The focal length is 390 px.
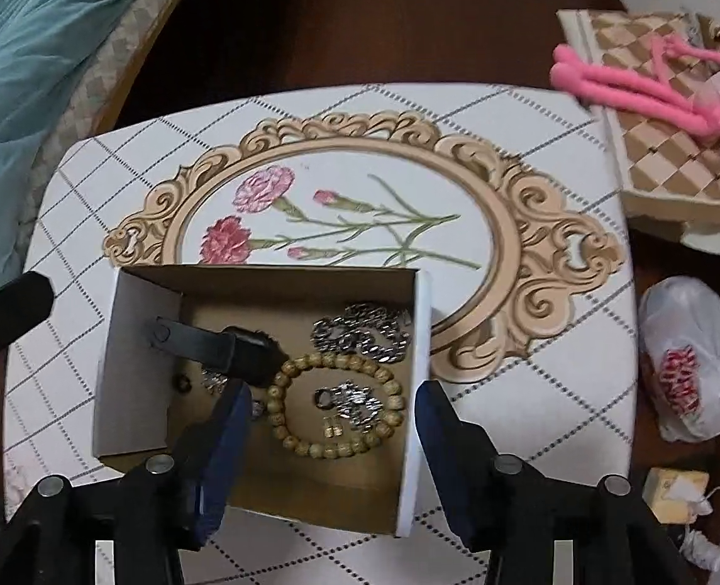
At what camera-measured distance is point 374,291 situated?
21.3cm

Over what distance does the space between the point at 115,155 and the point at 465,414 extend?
392 mm

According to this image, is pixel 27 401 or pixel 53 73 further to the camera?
pixel 53 73

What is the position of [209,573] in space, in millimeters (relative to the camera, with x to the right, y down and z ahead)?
(-105, 205, 212)

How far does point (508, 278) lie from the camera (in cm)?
23.0

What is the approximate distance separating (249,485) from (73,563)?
162 millimetres

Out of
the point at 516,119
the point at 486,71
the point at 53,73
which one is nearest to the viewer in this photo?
the point at 516,119

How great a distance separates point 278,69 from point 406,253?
2.963 ft

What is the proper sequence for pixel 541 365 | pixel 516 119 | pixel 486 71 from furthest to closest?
pixel 486 71, pixel 516 119, pixel 541 365

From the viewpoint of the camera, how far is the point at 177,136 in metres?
0.309

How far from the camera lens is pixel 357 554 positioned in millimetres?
203

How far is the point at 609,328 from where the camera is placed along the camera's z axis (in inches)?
8.26

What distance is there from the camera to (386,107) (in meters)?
0.275

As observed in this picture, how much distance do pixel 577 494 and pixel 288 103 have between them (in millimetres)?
320

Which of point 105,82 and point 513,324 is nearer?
point 513,324

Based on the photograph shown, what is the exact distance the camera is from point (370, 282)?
0.645 ft

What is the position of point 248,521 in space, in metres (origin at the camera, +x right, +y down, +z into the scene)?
(-0.072, 0.153, 0.219)

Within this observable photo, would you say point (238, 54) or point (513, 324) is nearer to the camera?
point (513, 324)

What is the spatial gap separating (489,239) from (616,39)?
64.7 centimetres

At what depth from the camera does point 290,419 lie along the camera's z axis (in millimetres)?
229

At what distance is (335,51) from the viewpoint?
0.885 metres

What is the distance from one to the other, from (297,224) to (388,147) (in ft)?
0.281

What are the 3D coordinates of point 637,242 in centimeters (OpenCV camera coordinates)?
(55.3, -9.6, 62.0)
